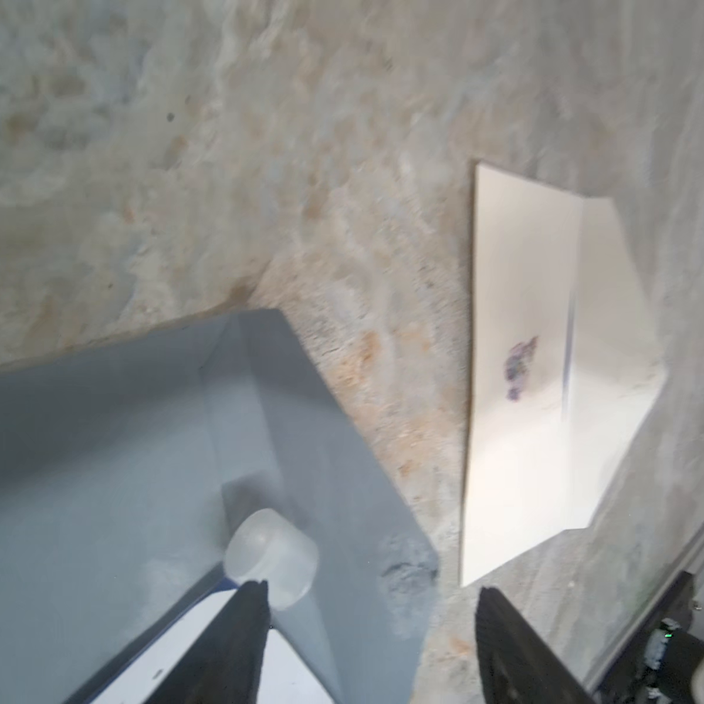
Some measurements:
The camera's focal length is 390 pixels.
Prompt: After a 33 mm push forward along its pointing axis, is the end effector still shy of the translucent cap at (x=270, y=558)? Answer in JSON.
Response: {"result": true}

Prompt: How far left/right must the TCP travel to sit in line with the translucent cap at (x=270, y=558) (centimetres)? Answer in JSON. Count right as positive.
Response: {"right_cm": -4}

